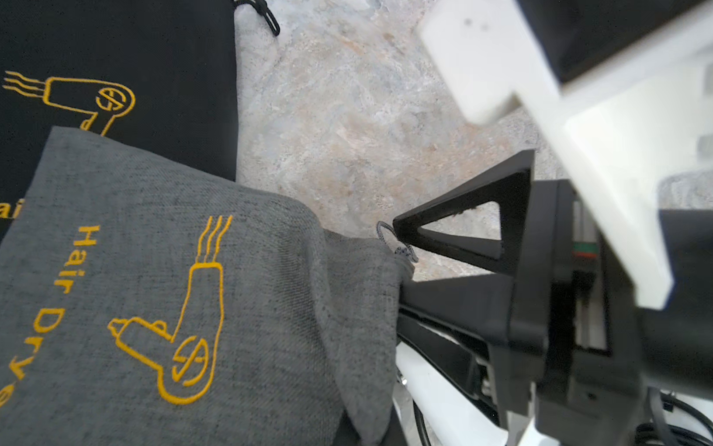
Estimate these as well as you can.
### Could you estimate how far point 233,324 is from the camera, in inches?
approximately 5.2 in

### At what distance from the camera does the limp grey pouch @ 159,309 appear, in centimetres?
approximately 14.1 cm

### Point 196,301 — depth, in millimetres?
approximately 140 mm

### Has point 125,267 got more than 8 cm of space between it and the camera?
yes

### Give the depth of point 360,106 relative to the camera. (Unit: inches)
approximately 10.8 in

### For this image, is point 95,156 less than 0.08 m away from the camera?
no

